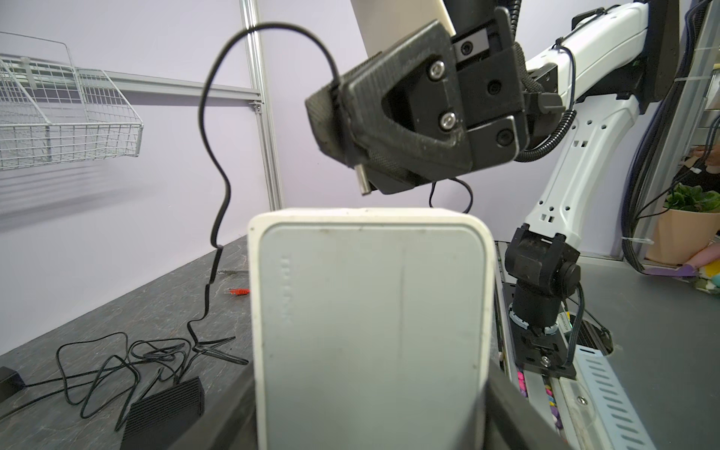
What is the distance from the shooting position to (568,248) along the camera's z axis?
0.34 meters

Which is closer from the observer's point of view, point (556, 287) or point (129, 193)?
point (556, 287)

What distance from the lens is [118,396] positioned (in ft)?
1.06

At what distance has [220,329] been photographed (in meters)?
0.43

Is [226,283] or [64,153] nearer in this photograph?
[64,153]

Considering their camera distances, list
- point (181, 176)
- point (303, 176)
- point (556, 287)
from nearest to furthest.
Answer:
point (556, 287)
point (181, 176)
point (303, 176)

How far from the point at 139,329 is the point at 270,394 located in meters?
0.52

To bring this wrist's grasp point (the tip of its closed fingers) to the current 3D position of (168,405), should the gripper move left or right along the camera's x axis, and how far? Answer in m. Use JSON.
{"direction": "left", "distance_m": 0.219}

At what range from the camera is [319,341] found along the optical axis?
0.231ft

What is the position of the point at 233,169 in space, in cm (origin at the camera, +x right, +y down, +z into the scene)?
(-40.5, -15.1, 78.3)

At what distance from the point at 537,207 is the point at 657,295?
344mm

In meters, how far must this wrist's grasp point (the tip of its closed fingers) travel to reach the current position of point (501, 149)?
0.11

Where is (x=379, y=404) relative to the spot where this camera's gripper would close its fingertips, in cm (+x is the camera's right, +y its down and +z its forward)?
(0.5, -0.3, -2.3)

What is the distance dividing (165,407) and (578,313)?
1.735 ft

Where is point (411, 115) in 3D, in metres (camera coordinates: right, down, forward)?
(0.023, -0.048, 0.123)

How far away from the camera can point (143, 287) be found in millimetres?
547

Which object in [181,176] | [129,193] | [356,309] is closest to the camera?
[356,309]

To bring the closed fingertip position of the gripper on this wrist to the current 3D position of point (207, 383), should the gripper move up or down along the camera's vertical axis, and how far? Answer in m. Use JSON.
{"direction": "down", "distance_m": 0.151}

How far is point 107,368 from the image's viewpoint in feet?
1.19

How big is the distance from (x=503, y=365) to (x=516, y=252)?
15.3 cm

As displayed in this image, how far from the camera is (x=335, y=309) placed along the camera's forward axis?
7.0cm

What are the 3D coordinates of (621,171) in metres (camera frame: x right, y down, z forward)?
(0.574, -0.104, 0.565)

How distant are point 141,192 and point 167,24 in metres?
0.36

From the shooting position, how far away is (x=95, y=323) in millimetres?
448

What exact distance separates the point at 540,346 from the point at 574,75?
0.33 m

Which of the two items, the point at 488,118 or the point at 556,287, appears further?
the point at 556,287

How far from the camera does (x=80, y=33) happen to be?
0.45m
